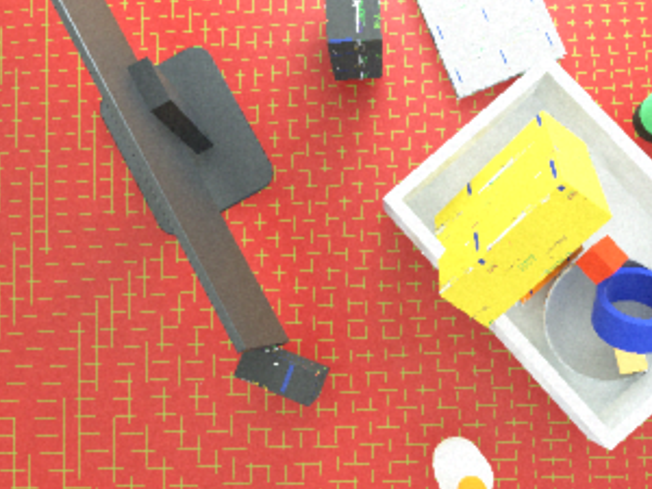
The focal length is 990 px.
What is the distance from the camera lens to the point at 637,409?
1.133 meters

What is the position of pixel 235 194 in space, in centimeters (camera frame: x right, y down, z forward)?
(-12.0, -6.7, 129.1)

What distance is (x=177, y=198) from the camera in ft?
2.889

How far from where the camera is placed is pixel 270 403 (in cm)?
127.7

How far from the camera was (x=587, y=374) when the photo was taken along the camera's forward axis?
1.223 m

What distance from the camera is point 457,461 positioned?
110.3 cm

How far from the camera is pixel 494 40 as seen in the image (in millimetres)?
1277

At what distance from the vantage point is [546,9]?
1276mm

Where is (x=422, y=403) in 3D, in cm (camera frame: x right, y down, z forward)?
(12.0, 19.9, 126.6)

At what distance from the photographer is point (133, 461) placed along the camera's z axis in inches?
50.43

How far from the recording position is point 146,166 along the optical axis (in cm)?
81.9
